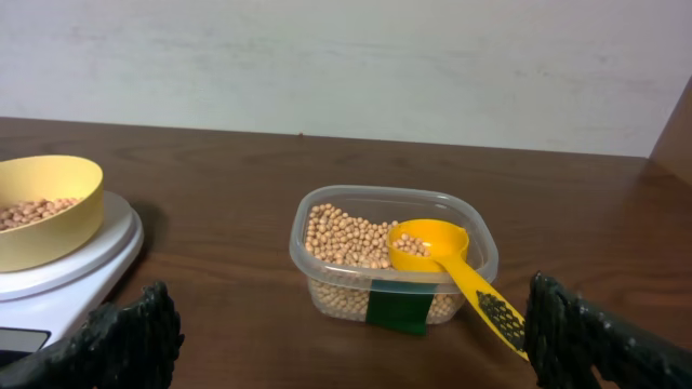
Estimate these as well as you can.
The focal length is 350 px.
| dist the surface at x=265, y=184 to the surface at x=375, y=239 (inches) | 8 |
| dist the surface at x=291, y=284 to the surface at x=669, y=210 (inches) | 21 |
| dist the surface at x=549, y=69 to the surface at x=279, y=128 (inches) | 18 |
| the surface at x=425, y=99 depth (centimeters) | 58 |
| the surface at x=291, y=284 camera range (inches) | 13 |
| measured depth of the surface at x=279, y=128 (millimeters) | 607 |
